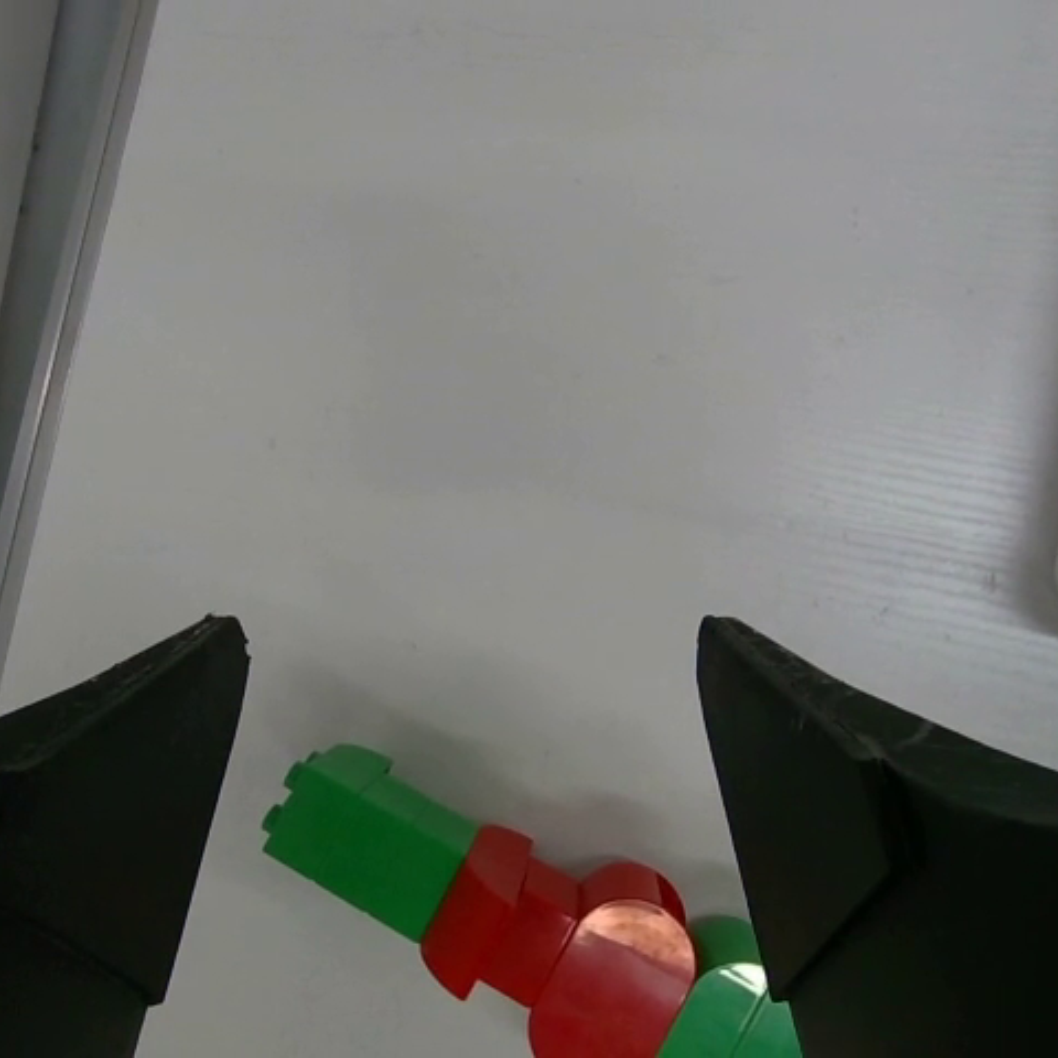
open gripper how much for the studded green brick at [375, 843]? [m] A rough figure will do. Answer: My estimate is 0.04 metres.
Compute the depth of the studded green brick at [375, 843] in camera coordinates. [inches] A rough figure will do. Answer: I'd say 10 inches.
